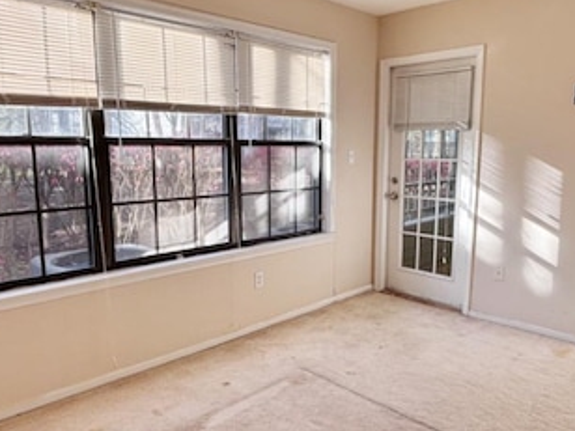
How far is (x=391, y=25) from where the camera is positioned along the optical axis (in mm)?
4222

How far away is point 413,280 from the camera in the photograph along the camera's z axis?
4.39 meters

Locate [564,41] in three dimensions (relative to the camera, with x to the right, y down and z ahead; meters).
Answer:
(1.89, -1.18, 3.24)

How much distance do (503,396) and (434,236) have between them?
5.73ft

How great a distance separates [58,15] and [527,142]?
3106 millimetres

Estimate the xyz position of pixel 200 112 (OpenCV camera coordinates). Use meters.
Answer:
(-0.54, -0.65, 3.08)

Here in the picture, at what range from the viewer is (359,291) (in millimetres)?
4511

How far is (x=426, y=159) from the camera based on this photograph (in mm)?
4157

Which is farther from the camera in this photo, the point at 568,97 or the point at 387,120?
the point at 387,120

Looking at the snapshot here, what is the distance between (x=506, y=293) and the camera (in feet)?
12.1

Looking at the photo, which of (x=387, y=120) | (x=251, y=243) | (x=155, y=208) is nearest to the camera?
(x=155, y=208)

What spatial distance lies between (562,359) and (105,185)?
306cm

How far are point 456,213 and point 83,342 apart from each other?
9.58ft

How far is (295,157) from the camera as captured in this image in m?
3.85

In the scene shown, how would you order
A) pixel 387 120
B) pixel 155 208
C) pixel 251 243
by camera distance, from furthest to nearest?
pixel 387 120 > pixel 251 243 > pixel 155 208

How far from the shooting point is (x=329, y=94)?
12.9ft

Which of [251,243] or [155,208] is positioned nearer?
[155,208]

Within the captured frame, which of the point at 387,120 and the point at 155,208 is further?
the point at 387,120

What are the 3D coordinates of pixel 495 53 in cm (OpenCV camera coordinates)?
(156, -121, 358)

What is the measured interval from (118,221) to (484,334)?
8.76 feet

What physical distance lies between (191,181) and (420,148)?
2097mm

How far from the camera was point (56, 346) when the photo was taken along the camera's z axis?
2.63 m

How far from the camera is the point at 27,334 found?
2.52 m
